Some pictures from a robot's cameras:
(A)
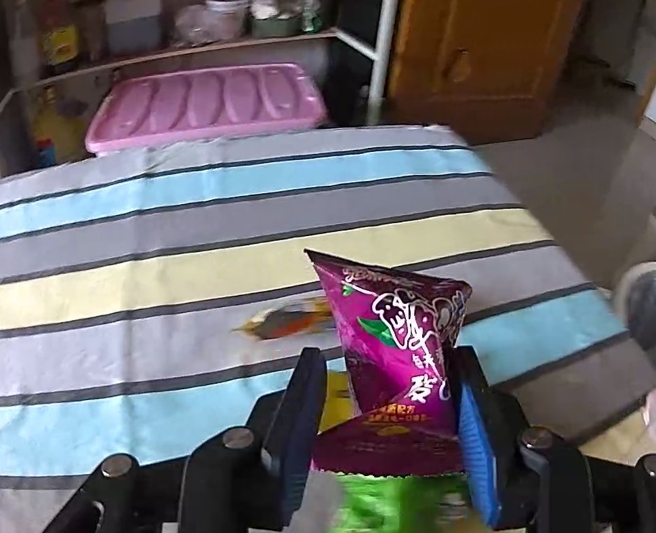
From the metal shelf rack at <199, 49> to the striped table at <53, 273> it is 95.8 centimetres.
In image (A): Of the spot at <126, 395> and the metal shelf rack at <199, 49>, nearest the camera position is the spot at <126, 395>.
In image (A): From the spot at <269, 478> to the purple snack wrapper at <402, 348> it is 4.8 centimetres.
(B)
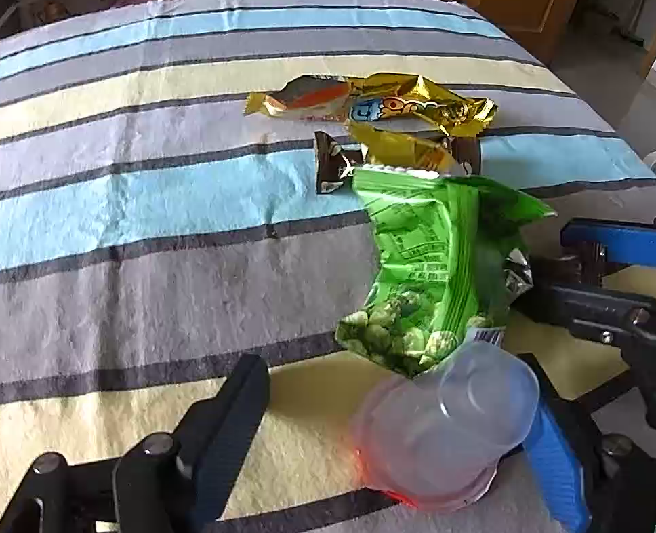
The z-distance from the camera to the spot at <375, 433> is 11.3 centimetres.
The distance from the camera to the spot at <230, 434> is 8.9 centimetres.
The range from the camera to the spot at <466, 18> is 35.3 centimetres.
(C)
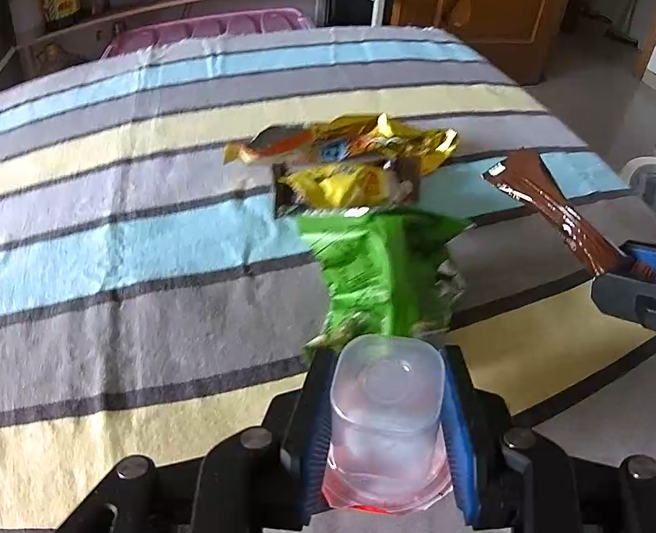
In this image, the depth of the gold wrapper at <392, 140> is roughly 22.8 centimetres.
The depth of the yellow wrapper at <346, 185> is 16.9 centimetres.
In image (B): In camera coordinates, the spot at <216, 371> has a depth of 12.7 centimetres.
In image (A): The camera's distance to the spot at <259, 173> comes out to 35.8 centimetres.
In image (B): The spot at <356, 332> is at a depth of 12.4 centimetres.
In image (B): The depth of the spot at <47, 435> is 10.5 centimetres.
